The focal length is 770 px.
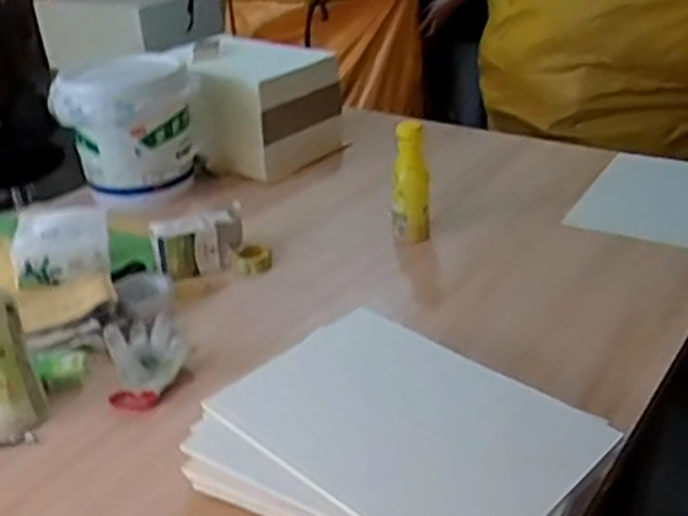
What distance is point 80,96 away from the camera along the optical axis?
1.36m

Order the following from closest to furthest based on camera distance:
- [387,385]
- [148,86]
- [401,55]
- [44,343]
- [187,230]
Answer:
[387,385]
[44,343]
[187,230]
[148,86]
[401,55]

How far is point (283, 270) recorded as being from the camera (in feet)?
4.09

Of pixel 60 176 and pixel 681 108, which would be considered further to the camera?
pixel 60 176

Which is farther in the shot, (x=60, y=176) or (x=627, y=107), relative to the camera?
(x=60, y=176)

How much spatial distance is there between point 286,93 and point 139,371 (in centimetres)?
84.2

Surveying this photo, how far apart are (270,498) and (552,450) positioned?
1.000ft

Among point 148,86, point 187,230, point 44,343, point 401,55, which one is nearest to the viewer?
point 44,343

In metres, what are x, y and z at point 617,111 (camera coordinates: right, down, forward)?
(0.792, -0.425, 2.238)

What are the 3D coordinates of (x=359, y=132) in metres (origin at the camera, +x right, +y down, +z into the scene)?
(0.034, -0.276, 1.693)

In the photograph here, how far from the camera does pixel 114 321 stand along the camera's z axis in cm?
111.3

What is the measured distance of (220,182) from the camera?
1.56 meters

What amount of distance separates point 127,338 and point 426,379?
0.45 meters

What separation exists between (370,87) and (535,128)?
0.54 meters

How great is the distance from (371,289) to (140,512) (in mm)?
543

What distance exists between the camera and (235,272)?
4.071 feet

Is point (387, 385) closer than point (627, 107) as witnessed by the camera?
Yes

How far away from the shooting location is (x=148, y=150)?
140.4 cm

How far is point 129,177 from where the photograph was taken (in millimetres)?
1416

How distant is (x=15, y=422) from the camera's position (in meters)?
0.93

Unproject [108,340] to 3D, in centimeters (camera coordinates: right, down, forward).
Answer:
(-32.5, 11.4, 106.3)

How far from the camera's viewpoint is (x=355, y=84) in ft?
7.99

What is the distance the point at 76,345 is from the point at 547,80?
1.61 metres
